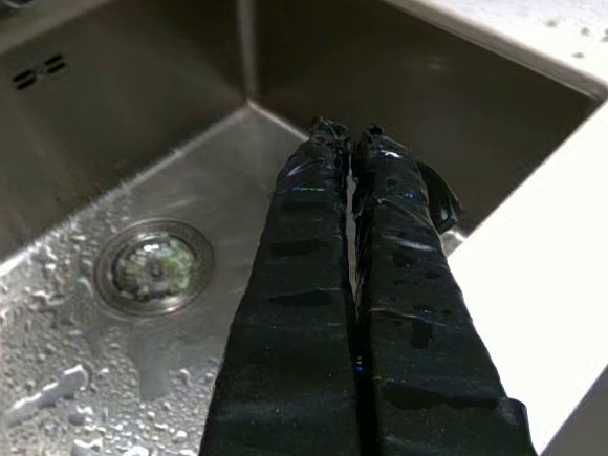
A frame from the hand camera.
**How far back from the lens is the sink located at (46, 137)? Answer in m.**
roughly 0.637 m

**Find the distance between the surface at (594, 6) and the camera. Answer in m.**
roughly 0.577 m

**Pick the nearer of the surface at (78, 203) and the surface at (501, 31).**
the surface at (501, 31)

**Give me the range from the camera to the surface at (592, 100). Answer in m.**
roughly 0.523 m

